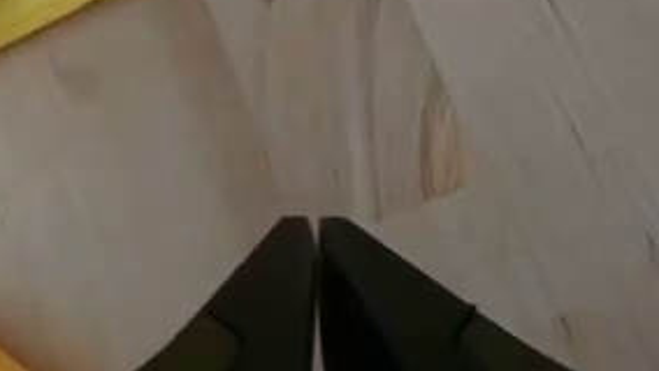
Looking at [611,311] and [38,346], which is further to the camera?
[38,346]

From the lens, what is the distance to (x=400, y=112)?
0.584 ft

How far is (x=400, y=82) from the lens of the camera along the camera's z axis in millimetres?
178

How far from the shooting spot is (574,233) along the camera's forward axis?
17.2cm

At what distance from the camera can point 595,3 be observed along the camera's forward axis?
0.172 metres

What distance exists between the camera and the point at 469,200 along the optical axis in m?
0.175

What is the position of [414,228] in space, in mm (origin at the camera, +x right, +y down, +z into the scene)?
(19, 10, 177)

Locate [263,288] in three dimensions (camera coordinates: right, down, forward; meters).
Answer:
(-0.007, 0.011, 0.081)

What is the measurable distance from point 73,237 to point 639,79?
0.140 metres

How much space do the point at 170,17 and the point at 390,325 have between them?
0.135 m

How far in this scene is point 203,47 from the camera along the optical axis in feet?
0.610

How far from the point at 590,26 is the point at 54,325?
149 millimetres

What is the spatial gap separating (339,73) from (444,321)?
4.44 inches

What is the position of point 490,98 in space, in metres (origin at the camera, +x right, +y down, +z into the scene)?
(0.036, -0.020, 0.175)

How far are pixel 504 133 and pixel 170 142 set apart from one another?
0.080 metres

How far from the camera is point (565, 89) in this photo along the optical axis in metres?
0.173

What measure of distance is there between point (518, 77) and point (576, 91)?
0.042 ft

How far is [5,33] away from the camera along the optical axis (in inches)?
7.51

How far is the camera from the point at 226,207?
0.603 feet

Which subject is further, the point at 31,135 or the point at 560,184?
the point at 31,135

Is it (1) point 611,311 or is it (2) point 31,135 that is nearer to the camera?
(1) point 611,311
